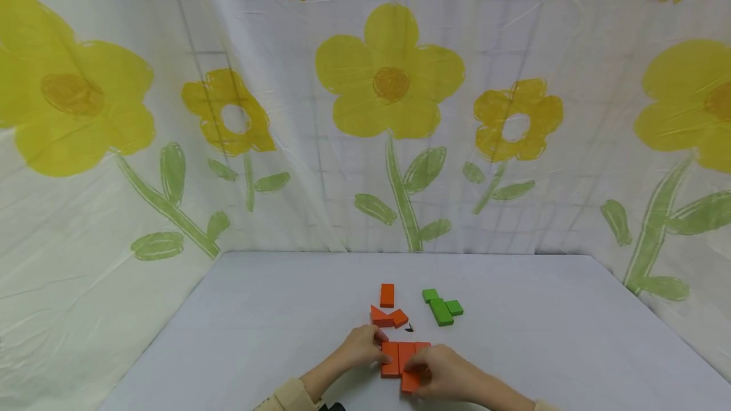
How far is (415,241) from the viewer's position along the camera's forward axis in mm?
719

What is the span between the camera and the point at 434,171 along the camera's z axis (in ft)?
1.96

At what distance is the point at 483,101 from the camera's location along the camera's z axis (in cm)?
52.9

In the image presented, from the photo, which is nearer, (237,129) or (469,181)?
(237,129)

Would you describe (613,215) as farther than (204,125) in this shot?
Yes

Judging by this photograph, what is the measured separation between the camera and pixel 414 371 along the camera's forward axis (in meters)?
0.41

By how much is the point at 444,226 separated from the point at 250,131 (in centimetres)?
49.8

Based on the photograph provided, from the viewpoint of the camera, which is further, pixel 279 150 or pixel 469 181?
pixel 469 181

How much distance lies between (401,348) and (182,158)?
613 mm

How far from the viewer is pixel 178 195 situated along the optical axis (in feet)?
1.91

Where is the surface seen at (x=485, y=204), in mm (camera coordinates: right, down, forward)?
(276, -4, 646)

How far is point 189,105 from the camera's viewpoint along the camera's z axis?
20.41 inches

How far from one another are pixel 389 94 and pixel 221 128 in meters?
0.34

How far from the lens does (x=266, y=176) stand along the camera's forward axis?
613mm

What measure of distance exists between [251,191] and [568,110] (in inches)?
27.28

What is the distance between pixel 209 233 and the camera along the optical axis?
67.7cm

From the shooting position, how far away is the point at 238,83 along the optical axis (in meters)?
0.50

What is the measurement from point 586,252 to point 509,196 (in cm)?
30.5

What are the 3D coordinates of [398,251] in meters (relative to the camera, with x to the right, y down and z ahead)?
(0.077, 0.139, 0.735)

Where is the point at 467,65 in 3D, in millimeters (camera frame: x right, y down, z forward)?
(177, -280, 488)

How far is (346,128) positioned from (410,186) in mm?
204
